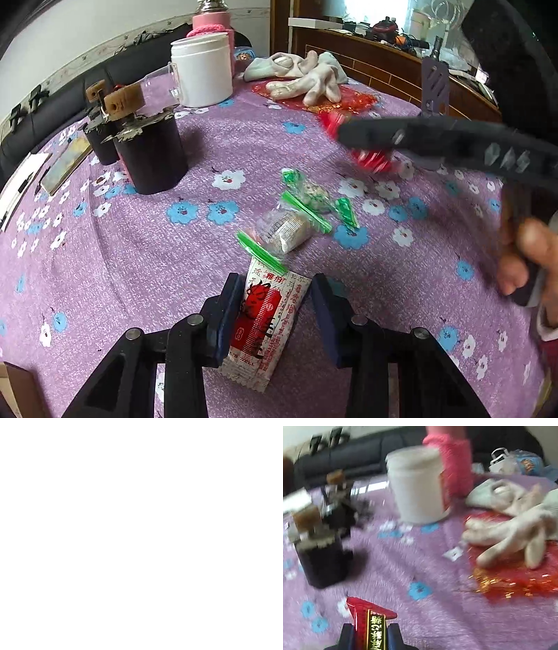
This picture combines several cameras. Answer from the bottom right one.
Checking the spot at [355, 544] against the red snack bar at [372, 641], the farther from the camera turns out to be the spot at [355, 544].
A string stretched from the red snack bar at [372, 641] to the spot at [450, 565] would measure 13.8 cm.
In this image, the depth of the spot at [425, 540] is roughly 28.2 cm.
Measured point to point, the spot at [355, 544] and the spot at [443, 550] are 12.4 cm apart.
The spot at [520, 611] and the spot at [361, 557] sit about 19.7 cm from each other.
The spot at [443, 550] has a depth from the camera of 25.7 cm.
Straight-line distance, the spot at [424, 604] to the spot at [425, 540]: 12.1 cm.
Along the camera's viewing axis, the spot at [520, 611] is 16.6 cm out.
